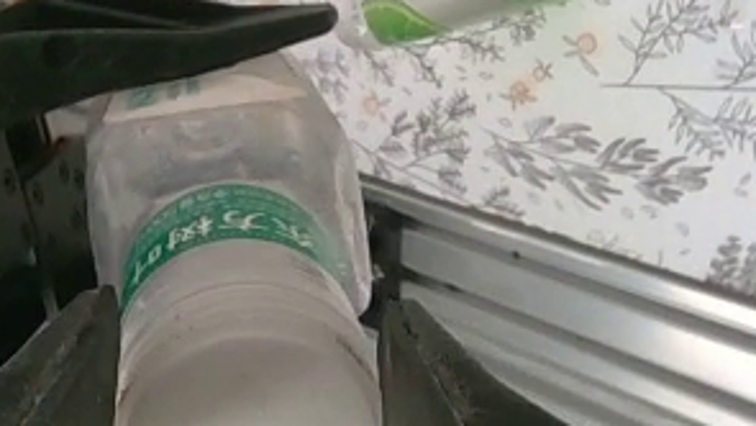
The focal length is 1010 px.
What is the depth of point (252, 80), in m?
0.23
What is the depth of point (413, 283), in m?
0.54
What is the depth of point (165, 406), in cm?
13.8
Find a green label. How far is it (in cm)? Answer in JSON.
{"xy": [221, 214], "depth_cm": 17.7}
